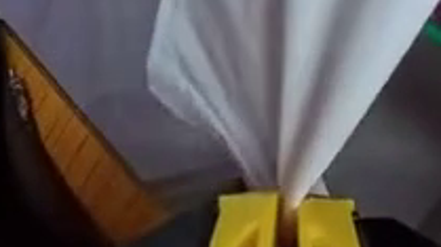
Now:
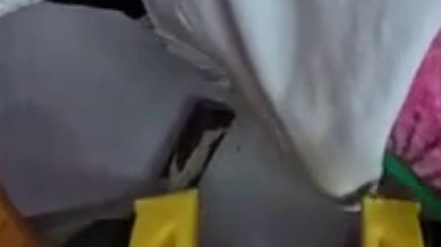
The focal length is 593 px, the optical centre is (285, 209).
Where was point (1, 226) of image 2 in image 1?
[110, 179]
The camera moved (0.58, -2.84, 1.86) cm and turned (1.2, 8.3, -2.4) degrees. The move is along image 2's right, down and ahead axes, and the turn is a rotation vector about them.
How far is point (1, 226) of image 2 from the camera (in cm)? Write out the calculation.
Match in image 1: (110, 179)
Lens distortion: too large to triangulate
Estimated depth ~ 33.3 cm
